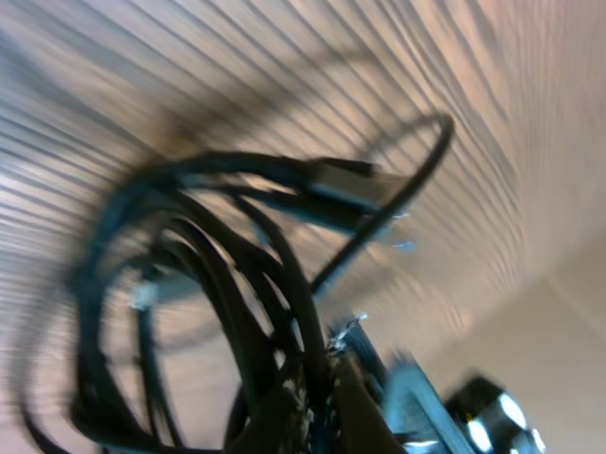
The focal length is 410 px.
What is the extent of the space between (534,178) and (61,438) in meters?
0.40

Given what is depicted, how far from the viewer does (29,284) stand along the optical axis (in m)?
0.16

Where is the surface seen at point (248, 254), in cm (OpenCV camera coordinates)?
(-1.6, 0.9, 12.8)

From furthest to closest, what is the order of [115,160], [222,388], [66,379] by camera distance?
[222,388]
[66,379]
[115,160]

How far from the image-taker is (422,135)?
0.692ft

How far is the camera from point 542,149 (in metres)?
0.30

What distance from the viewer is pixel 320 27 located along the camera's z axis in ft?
0.44

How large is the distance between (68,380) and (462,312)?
21.32 inches

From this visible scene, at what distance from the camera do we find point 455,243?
1.195 feet

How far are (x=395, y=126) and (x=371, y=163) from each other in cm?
2.2

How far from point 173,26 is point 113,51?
0.02 meters

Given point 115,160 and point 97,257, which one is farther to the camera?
point 97,257

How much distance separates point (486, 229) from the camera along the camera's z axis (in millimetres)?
379

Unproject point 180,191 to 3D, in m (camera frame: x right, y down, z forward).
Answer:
(-0.044, -0.013, 0.152)

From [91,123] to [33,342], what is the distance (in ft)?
0.38

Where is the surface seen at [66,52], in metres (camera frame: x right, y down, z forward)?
(-0.059, -0.044, 0.106)

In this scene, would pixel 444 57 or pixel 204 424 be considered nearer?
pixel 444 57

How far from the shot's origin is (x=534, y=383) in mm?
773

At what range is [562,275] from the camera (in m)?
0.80

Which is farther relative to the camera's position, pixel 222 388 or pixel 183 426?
pixel 183 426

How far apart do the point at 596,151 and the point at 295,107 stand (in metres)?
0.35

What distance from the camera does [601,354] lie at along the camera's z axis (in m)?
0.74

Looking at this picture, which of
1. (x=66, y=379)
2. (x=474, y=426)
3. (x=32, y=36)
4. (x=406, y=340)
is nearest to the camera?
(x=32, y=36)
